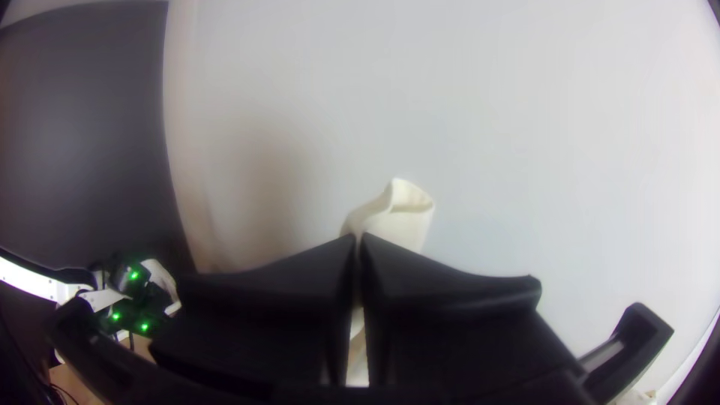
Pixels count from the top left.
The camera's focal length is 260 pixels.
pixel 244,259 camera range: 83.4 centimetres
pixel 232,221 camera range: 81.8 centimetres
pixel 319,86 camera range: 48.2 centimetres
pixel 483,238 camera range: 37.5 centimetres
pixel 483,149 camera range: 34.8 centimetres
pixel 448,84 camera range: 35.4 centimetres
